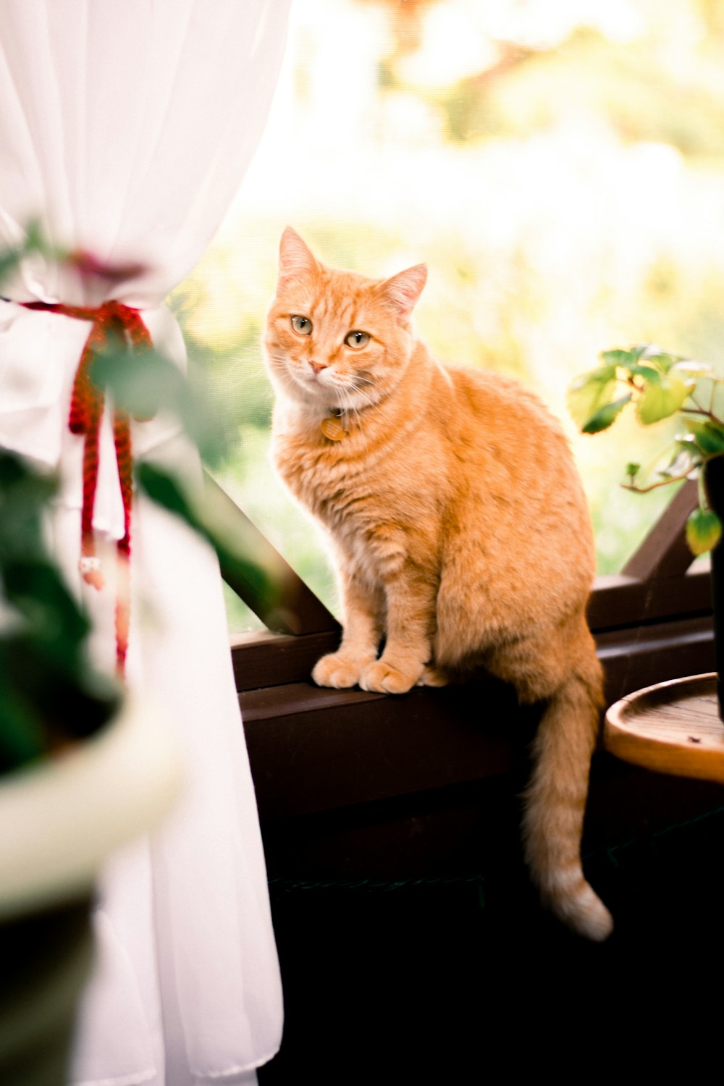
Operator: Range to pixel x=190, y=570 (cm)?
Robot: 92.1
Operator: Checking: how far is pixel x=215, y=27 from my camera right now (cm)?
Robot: 93.3
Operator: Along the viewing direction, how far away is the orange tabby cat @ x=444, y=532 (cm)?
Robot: 107.4
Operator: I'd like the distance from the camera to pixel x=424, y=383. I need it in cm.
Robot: 108.2
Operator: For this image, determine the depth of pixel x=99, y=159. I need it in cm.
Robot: 91.2
